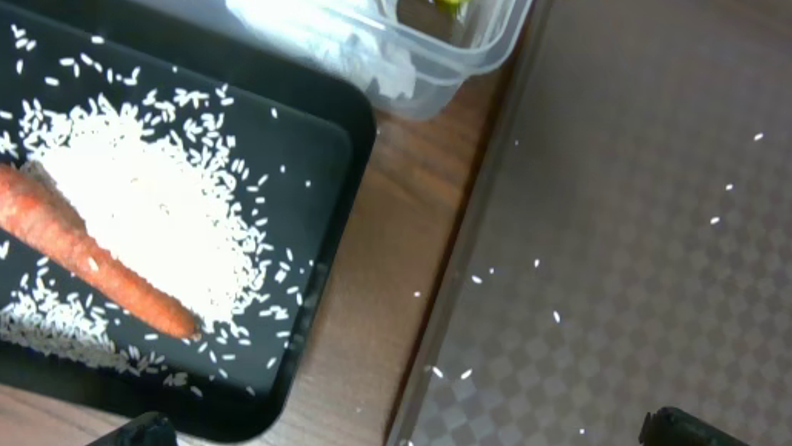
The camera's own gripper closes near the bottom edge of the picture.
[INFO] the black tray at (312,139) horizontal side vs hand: left
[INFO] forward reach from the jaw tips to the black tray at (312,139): 217 millimeters
